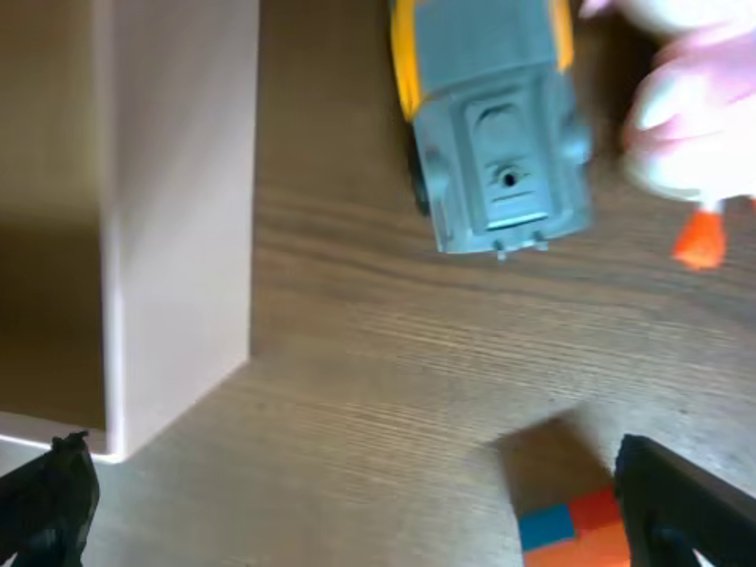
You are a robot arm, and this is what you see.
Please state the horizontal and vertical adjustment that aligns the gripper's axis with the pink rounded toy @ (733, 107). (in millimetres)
Move 119 mm right and 55 mm up.
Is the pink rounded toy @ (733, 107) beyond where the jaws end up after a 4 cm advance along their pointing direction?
yes
